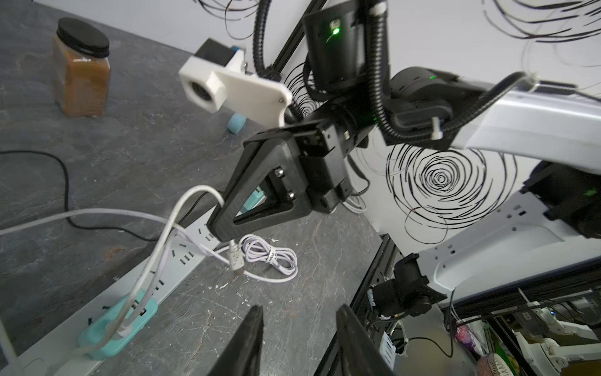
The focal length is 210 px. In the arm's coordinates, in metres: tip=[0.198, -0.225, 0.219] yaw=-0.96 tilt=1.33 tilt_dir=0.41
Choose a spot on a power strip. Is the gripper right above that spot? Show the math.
Power strip: at (59, 341)
Spot straight below the gripper: (164, 369)
Offset right in the image ≈ -0.089 m
Offset up in the image ≈ 0.007 m
Image right, in the arm's axes = (cos(yaw), sin(yaw)) = (cos(-0.96), sin(-0.96)) = (0.574, -0.819)
Image up, in the arm's axes = (-sin(yaw), cos(yaw)) = (0.819, 0.574)
Move = offset right × image right + offset up × image up = -0.089 × (0.574, -0.819) + 0.007 × (0.819, 0.574) = (-0.045, 0.077) m
Goal = tip + move = (0.198, -0.225) + (-0.045, 0.077) = (0.153, -0.148) m
Length of the move = √((-0.045)² + 0.077²) = 0.089 m
Lined up (within 0.02 m)? 0.089 ≥ 0.02, so no
